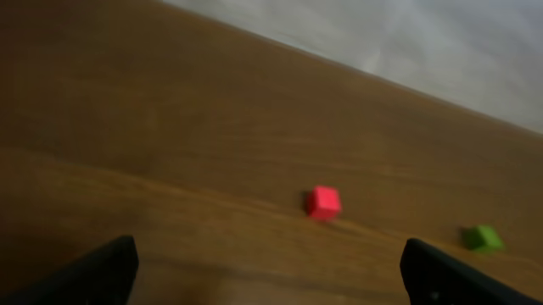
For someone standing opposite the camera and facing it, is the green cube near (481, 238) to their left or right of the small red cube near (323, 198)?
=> left
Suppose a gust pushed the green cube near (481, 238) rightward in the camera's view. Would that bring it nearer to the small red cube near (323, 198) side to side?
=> no
